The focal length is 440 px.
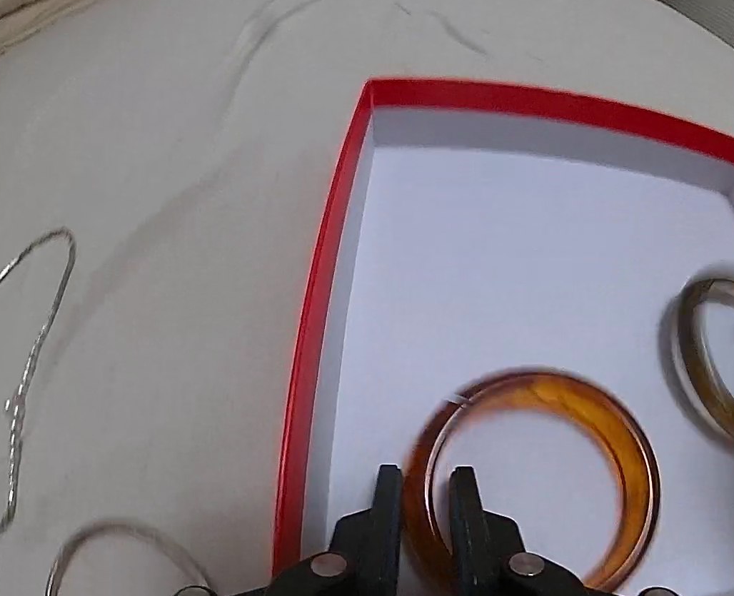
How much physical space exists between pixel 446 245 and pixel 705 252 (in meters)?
0.123

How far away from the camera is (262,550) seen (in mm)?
110

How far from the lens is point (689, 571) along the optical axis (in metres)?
0.087

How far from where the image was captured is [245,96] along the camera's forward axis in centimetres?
26.1

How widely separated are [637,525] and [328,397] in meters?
0.103

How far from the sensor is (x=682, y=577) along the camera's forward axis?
0.285 ft

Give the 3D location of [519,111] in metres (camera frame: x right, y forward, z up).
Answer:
(0.066, 0.179, 0.087)

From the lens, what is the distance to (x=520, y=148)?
0.193m

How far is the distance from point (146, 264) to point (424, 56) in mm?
234

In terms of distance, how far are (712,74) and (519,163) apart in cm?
38.7

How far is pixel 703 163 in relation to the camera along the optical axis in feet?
0.559

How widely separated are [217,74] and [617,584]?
37.2 cm

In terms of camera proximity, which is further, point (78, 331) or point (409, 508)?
point (78, 331)

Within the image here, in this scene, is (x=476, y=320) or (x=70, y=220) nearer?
(x=476, y=320)

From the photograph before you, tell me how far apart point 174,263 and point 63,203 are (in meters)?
0.121

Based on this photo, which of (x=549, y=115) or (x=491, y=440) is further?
(x=549, y=115)

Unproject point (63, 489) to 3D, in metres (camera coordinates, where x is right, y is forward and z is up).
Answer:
(-0.114, 0.121, -0.062)

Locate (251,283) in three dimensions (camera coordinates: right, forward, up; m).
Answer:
(-0.044, 0.166, 0.006)

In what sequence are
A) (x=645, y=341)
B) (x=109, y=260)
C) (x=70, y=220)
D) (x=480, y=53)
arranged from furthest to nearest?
1. (x=480, y=53)
2. (x=70, y=220)
3. (x=109, y=260)
4. (x=645, y=341)

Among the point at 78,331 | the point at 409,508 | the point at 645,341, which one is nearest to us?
the point at 409,508

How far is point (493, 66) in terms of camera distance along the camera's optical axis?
0.275 meters

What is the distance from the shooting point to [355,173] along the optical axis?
0.555 feet

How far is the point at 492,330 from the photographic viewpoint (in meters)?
0.145
